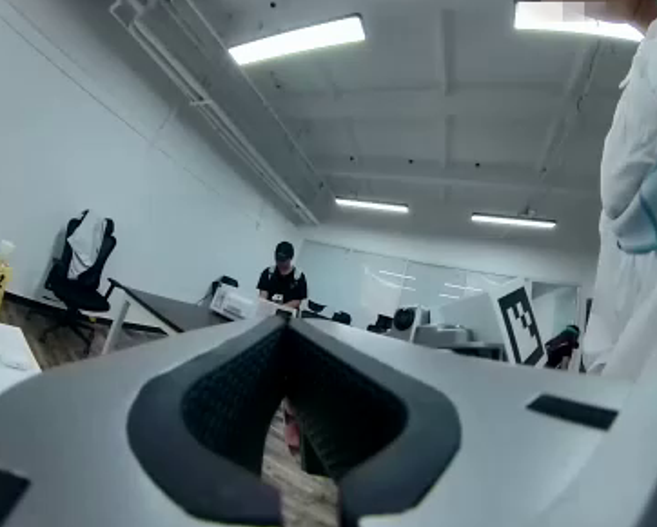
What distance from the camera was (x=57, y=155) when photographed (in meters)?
1.632

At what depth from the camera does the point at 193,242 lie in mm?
3509

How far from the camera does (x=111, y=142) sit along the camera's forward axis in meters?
2.072

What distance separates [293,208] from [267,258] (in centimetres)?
111.6

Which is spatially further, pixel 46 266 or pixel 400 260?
pixel 400 260

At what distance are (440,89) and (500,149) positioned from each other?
151.4cm

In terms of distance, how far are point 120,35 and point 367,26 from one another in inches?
103.54

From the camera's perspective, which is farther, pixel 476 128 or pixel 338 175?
pixel 338 175

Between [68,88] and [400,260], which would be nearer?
[68,88]

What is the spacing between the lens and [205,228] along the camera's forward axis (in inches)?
143.66

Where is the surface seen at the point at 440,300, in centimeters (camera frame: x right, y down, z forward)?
(201.3, 71.8, 504.0)

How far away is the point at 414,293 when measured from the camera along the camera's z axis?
517.9 centimetres

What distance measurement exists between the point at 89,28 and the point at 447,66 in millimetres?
3818

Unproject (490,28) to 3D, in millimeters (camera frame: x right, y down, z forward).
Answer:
(1680, -2091, 1855)

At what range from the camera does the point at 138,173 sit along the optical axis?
8.129 feet

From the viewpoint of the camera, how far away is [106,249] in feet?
7.224

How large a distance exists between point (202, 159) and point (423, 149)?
11.041ft

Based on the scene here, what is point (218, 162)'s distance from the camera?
11.569ft

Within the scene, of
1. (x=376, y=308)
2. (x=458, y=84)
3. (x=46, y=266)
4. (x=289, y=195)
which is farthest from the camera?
(x=376, y=308)

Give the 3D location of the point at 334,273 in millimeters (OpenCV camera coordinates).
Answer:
(129, 203, 5596)

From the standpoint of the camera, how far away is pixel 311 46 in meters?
1.628

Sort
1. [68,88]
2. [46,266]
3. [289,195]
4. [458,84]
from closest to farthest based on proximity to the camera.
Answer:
[68,88]
[46,266]
[458,84]
[289,195]

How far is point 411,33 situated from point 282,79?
5.964ft
